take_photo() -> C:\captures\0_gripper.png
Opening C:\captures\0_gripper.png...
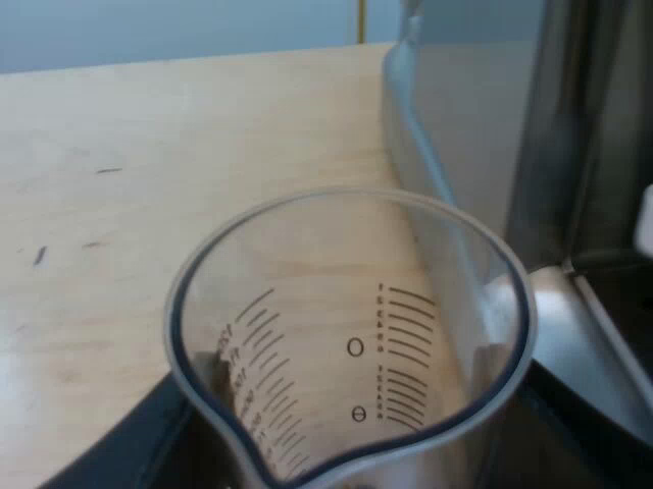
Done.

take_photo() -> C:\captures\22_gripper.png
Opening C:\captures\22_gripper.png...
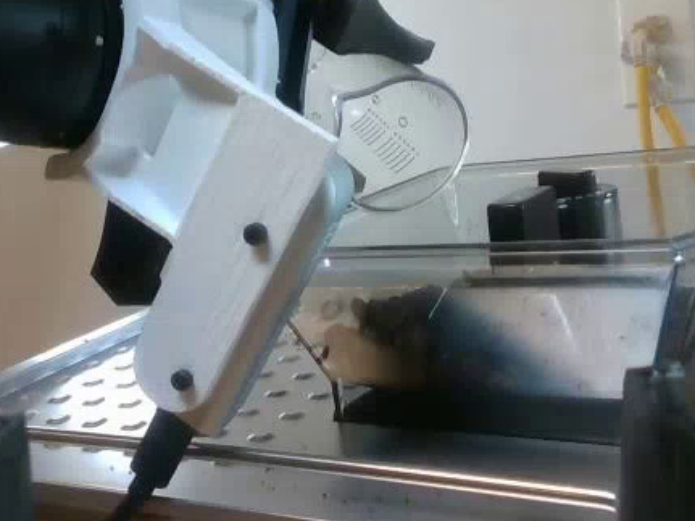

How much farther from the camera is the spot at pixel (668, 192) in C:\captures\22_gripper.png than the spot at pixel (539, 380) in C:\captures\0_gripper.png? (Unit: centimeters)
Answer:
26.1 cm.
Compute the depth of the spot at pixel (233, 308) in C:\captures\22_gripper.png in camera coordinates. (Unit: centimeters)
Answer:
24.0 cm.
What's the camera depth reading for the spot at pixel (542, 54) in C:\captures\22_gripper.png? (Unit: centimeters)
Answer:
108.2 cm.
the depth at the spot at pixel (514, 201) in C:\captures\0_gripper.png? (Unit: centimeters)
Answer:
16.4 cm.
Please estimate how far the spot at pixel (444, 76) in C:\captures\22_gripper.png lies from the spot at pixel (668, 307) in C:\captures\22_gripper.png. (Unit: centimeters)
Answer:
91.5 cm.
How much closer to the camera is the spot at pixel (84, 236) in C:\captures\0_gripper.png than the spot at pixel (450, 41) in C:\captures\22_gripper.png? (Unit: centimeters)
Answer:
83.7 cm.
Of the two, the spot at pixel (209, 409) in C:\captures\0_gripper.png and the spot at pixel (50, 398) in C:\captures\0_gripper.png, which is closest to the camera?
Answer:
The spot at pixel (209, 409) in C:\captures\0_gripper.png.
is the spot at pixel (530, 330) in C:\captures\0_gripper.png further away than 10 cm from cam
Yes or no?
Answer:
No.
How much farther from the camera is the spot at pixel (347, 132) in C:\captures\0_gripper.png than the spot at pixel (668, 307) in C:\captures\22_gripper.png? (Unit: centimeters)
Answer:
10.2 cm.
